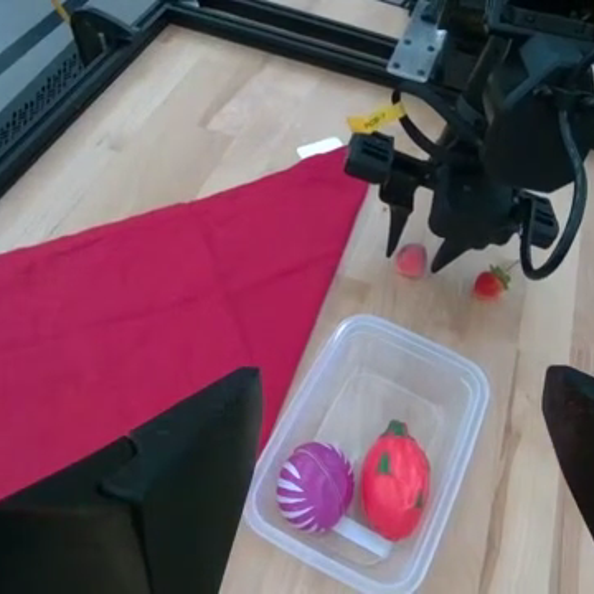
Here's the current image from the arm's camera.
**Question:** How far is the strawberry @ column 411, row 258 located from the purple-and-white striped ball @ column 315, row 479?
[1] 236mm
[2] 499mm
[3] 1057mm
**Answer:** [1] 236mm

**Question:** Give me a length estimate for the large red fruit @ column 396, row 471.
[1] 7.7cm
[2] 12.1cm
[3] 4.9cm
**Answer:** [1] 7.7cm

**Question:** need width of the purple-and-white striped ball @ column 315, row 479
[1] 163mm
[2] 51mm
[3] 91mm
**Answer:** [2] 51mm

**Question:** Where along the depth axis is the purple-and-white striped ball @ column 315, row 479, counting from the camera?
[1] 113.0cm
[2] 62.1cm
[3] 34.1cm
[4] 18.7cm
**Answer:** [3] 34.1cm

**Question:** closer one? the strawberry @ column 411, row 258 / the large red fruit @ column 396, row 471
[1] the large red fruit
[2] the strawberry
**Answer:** [1] the large red fruit

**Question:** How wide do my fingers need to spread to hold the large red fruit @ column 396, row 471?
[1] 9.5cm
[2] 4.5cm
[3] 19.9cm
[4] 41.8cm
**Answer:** [2] 4.5cm

